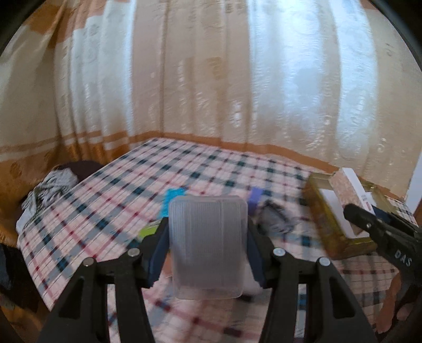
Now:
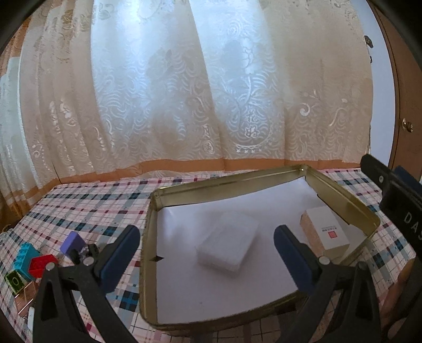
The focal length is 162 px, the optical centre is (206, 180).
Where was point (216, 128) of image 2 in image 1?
[332, 141]
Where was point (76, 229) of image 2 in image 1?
[226, 185]
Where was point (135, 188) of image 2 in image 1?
[267, 164]
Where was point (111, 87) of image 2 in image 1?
[269, 78]
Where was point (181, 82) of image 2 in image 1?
[324, 103]
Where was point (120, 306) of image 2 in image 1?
[301, 245]
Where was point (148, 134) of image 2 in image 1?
[282, 125]
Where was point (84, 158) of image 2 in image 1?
[210, 123]
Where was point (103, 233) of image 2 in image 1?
[261, 194]
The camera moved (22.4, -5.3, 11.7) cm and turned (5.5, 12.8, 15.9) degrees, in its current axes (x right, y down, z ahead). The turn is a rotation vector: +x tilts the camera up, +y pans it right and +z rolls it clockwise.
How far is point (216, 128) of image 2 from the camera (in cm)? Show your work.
Same point in image 1: (332, 141)
Lens distortion: too large to triangulate
Depth by eye ≈ 33.0 cm
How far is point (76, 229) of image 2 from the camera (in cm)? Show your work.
Same point in image 1: (226, 185)
Lens distortion: too large to triangulate
Depth by eye ≈ 23.0 cm
